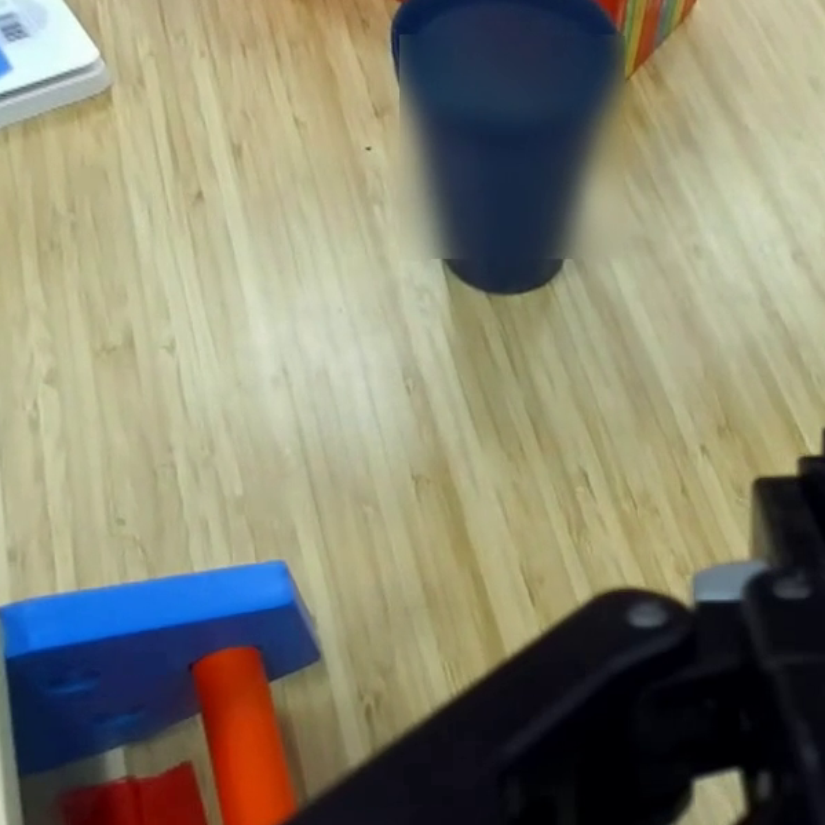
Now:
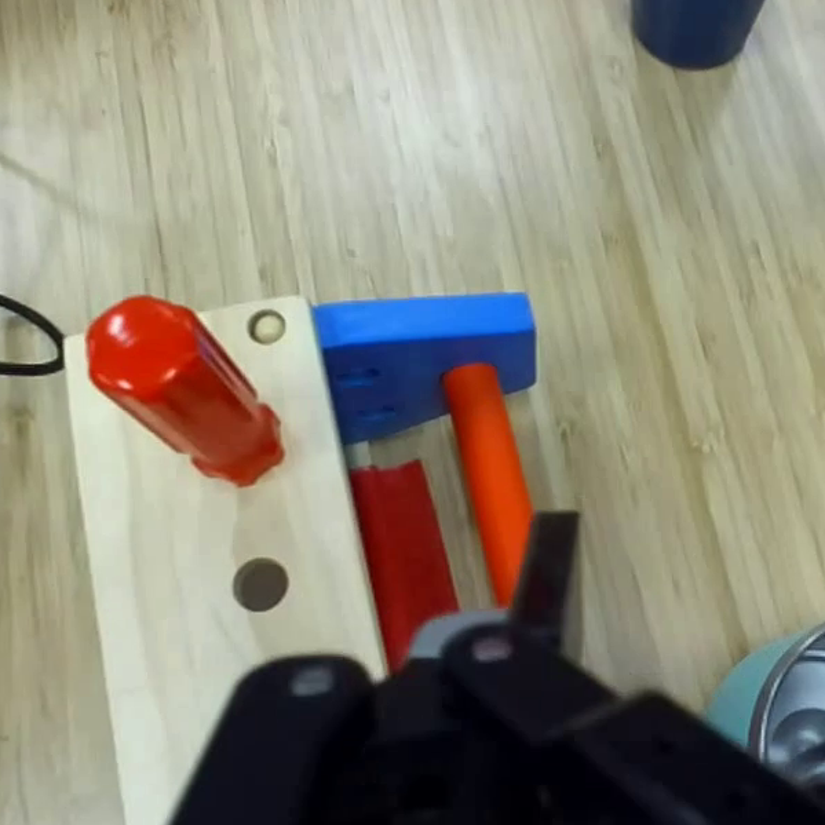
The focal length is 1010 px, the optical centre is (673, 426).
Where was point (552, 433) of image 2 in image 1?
[354, 709]
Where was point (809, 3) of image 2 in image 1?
[628, 221]
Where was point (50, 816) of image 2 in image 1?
out of view
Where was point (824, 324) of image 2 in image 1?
[664, 551]
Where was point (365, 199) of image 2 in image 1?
[140, 458]
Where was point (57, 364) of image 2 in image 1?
out of view
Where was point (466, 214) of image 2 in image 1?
[257, 465]
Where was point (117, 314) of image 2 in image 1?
out of view
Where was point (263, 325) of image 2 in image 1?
out of view
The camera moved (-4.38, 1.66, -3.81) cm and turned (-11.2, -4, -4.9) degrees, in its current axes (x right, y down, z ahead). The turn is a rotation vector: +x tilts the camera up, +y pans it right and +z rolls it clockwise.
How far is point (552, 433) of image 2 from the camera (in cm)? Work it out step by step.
In image 1: (354, 709)
Lens distortion: small
Without the rotation = (354, 709) rotated by (11.2, 4, 4.9) degrees = (425, 478)
Disparity in x = 425 - 552 = -127 px
Pixels from centre = 425 - 673 = -248 px
Depth = (focal length * move right - pixels from centre * move ahead) / disparity = (1010 * (-4.38) - (-248) * (-3.81)) / (-127) = (-4423.8 - 944.88) / (-127) = -5368.68 / (-127) = 42.3 cm
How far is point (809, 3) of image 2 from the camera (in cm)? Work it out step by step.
In image 1: (628, 221)
Lens distortion: small
Without the rotation = (628, 221) rotated by (11.2, 4, 4.9) degrees = (726, 4)
Disparity in x = 726 - 809 = -83 px
Pixels from centre = 726 - 673 = 53 px
Depth = (focal length * move right - pixels from centre * move ahead) / disparity = (1010 * (-4.38) - 53 * (-3.81)) / (-83) = (-4423.8 - (-201.93)) / (-83) = -4221.87 / (-83) = 50.9 cm
